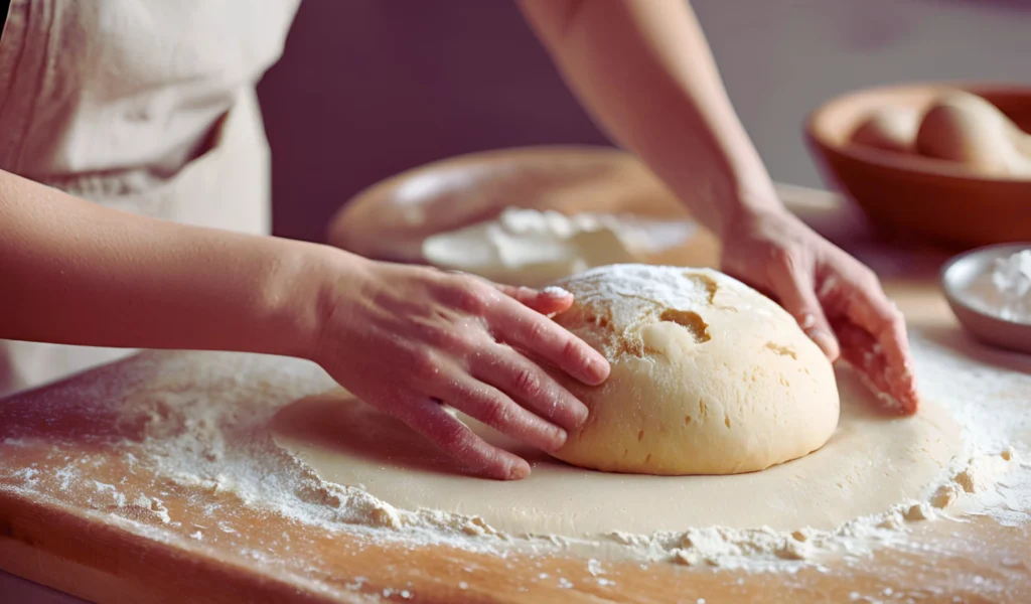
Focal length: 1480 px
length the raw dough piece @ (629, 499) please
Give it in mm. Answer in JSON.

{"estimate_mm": 367}

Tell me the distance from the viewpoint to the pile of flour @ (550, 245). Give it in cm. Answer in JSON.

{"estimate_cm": 121.2}

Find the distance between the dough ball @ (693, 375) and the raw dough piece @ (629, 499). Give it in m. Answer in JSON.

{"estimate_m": 0.084}

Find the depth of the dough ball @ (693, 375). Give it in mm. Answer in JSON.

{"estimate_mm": 839}

